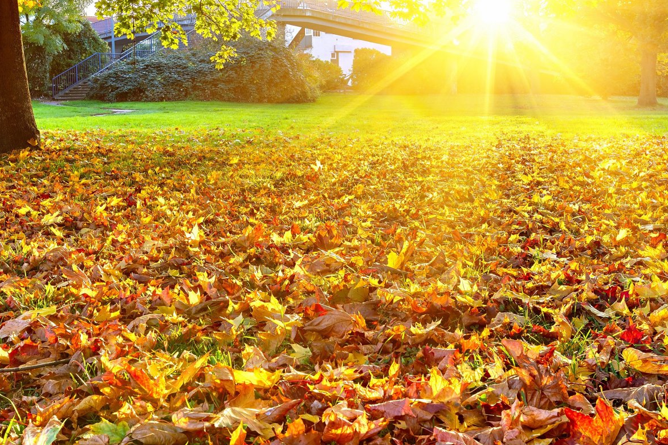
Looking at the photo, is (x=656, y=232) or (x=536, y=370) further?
(x=656, y=232)

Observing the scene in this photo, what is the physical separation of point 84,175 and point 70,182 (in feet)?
1.90

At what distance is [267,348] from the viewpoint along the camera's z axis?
2711mm

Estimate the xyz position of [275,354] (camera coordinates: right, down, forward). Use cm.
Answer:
(-25, 55, 268)

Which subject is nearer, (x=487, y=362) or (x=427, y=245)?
(x=487, y=362)

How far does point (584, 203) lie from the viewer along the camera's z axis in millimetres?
5513

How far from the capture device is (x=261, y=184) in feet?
22.0

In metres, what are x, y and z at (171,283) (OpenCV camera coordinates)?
(-0.92, 0.34, 3.57)

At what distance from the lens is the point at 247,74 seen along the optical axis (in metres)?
29.2

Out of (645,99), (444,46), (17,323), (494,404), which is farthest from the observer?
(444,46)

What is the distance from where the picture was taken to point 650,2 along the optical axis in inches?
1004

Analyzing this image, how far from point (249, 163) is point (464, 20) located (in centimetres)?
535

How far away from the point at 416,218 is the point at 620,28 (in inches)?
1049

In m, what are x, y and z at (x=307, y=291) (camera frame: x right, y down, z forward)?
(-0.14, 0.36, 3.31)

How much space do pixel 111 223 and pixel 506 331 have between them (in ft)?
11.1

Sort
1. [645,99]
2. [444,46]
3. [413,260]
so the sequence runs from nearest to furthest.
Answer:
[413,260] < [645,99] < [444,46]

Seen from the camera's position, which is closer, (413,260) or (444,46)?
(413,260)

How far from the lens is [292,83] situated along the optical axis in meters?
29.3

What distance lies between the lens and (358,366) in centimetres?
249

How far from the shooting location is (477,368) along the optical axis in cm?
245

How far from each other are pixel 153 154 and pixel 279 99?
2013 cm

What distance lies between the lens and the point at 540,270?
3593 mm

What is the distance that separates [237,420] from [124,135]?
38.6 feet
